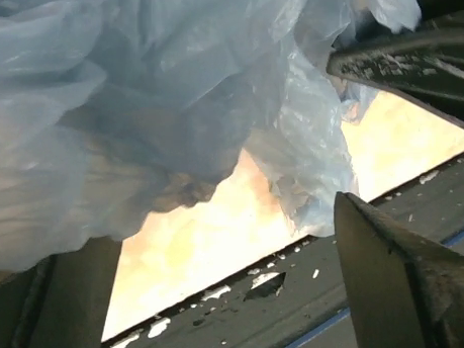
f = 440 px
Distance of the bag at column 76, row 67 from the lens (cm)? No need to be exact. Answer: 10
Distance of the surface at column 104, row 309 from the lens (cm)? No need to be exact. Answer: 13
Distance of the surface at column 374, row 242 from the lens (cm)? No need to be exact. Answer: 11
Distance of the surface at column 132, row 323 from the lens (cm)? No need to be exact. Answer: 21
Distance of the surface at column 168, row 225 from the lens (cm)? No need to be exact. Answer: 20
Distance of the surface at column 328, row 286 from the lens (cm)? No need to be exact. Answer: 26
